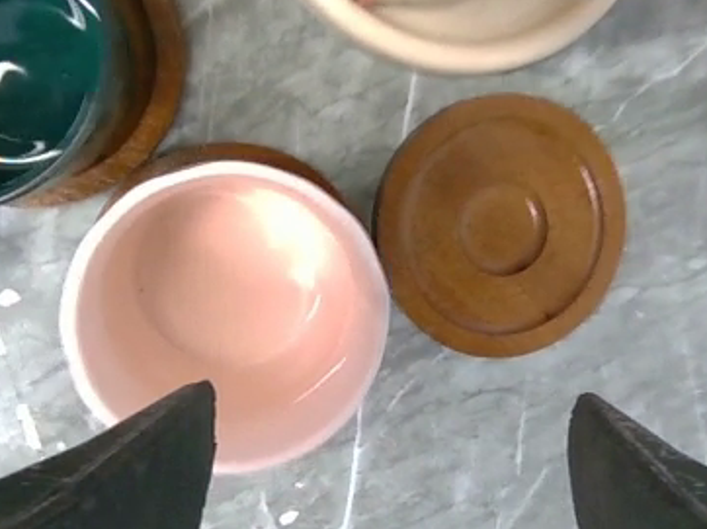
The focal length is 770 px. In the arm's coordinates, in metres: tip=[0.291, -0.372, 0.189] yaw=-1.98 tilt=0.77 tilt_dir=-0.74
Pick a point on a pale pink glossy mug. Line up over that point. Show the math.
Pale pink glossy mug: pixel (225, 272)
Spot straight below the gripper: (287, 299)
Error right in the picture ~ -0.023 m
Error up in the picture ~ 0.011 m
Picture right, in the arm's axes = (cos(yaw), sin(yaw)) = (cos(-1.98), sin(-1.98)) = (-0.398, -0.917)
Picture up, in the arm's axes = (-sin(yaw), cos(yaw)) = (0.917, -0.398)
Move = error right * picture right + error up * picture up = -0.023 * (-0.398, -0.917) + 0.011 * (0.917, -0.398) = (0.019, 0.017) m
Target = tip + move = (0.291, -0.372) + (0.019, 0.017) = (0.310, -0.355) m
Distance to move = sqrt(0.019**2 + 0.017**2) = 0.025 m
Lined up before moving (within 0.02 m)? 0.025 >= 0.02, so no
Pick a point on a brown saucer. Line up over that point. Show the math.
Brown saucer: pixel (499, 221)
Spot straight below the gripper: (287, 299)
Error right in the picture ~ 0.089 m
Error up in the picture ~ 0.030 m
Picture right, in the arm's axes = (cos(yaw), sin(yaw)) = (cos(-1.98), sin(-1.98)) = (-0.398, -0.917)
Picture up, in the arm's axes = (-sin(yaw), cos(yaw)) = (0.917, -0.398)
Move = error right * picture right + error up * picture up = 0.089 * (-0.398, -0.917) + 0.030 * (0.917, -0.398) = (-0.008, -0.094) m
Target = tip + move = (0.291, -0.372) + (-0.008, -0.094) = (0.283, -0.466) m
Distance to move = sqrt((-0.008)**2 + (-0.094)**2) = 0.094 m
Lined up before moving (within 0.02 m)? 0.094 >= 0.02, so no
